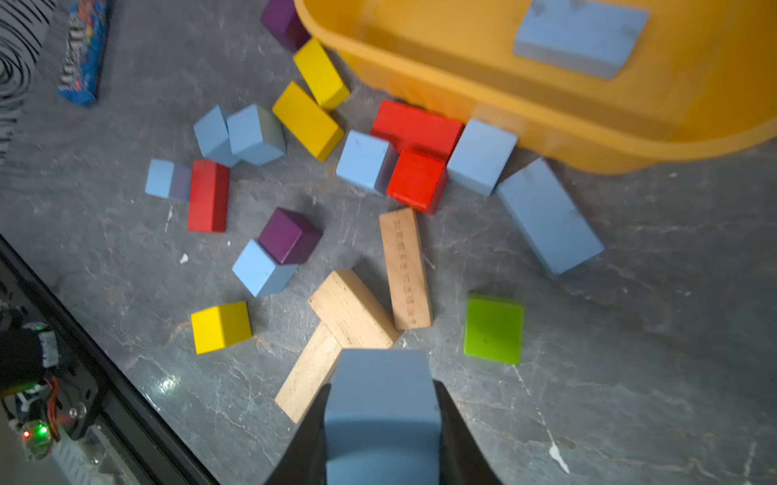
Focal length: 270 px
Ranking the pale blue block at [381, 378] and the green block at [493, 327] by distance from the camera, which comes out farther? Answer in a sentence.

It's the green block.

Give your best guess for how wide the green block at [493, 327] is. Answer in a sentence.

I'd say 30mm.

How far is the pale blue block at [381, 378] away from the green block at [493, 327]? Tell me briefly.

Close to 93mm.

